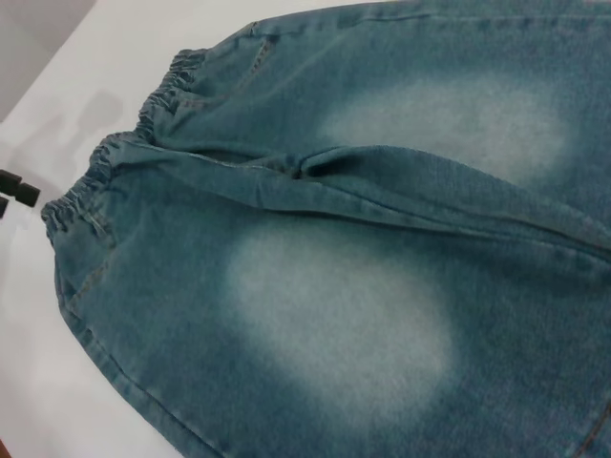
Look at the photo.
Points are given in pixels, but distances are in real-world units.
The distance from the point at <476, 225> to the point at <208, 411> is 18.3 centimeters.
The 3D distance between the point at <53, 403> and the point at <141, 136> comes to 23.6 centimeters.
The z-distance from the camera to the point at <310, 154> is 39.7 centimeters.
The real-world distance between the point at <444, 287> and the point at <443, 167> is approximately 7.1 centimeters.
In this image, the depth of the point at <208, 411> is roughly 33.4 centimeters.
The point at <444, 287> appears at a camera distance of 29.9 centimeters.
